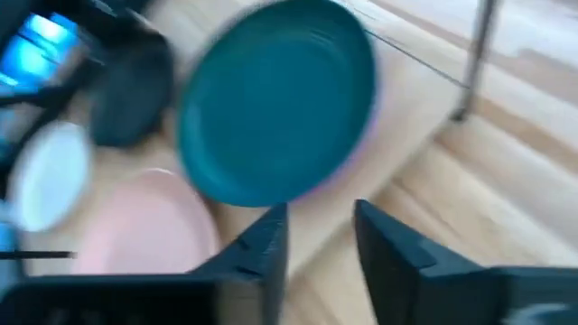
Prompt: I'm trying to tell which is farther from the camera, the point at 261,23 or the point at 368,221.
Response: The point at 261,23.

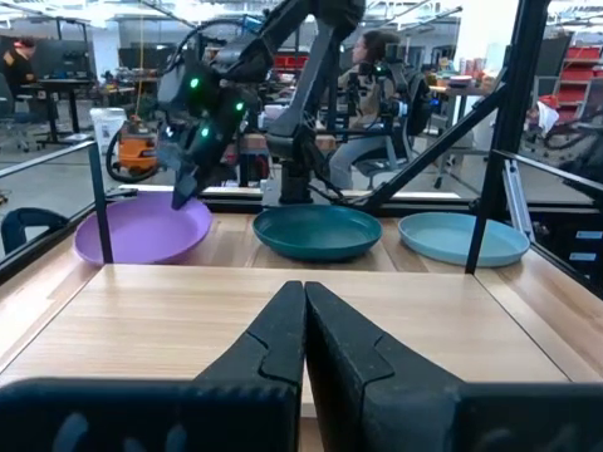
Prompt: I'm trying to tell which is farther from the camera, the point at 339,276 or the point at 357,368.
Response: The point at 339,276.

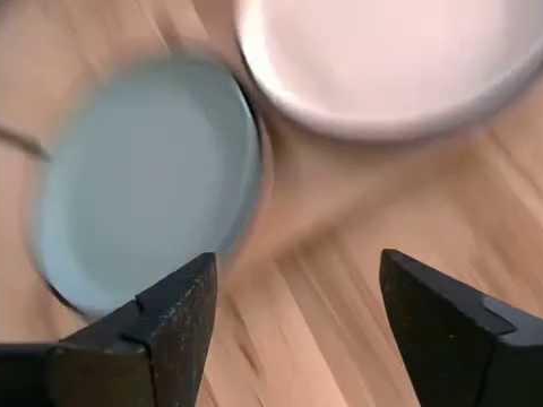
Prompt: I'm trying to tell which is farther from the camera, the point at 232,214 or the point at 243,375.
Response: The point at 243,375.

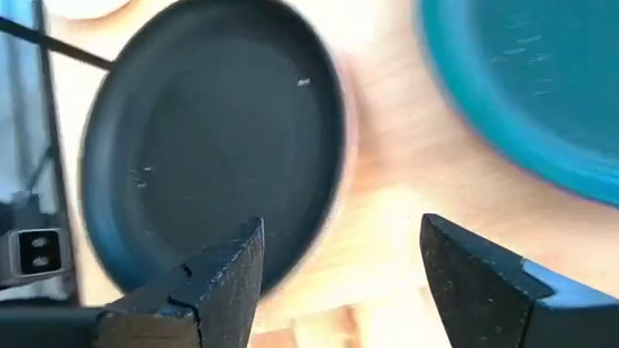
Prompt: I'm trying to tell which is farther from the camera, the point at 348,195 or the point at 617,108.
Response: The point at 348,195.

